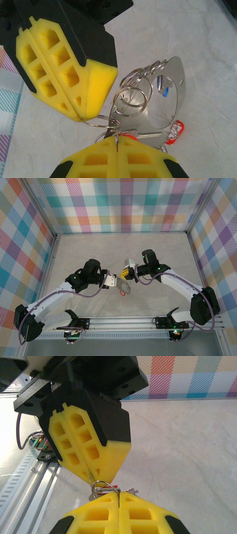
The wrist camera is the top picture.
From this vantage point, how far off is the spot at pixel (126, 117)? (Unit: cm)
12.0 cm
Need depth of the spot at pixel (58, 60) from the camera. (Unit: cm)
8.2 cm
what depth is the spot at pixel (126, 109) at
(Unit: cm)
11.8 cm
Pick the farther one: the spot at pixel (206, 142) or the spot at pixel (165, 47).
The spot at pixel (165, 47)
How far does the spot at pixel (88, 25) lie from the point of view of this shot? (Unit: cm)
8.7 cm
How far is the spot at pixel (79, 161) from me, looking through this camera? (Unit: cm)
6.2 cm
